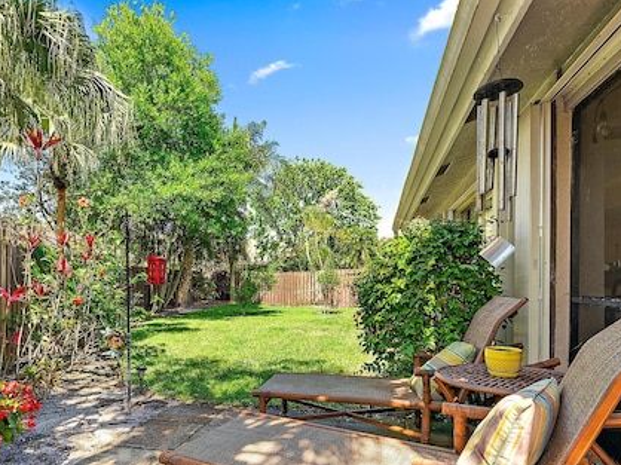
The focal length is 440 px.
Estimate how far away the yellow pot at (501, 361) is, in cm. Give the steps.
Edge pixels: (484, 361), (522, 361)
Physical size ≈ 19.6 cm
Apparent size = 522 − 484 = 38 px
Distance from the camera = focal length × physical size / apparent size = 440 × 19.6 / 38 = 226.9 cm
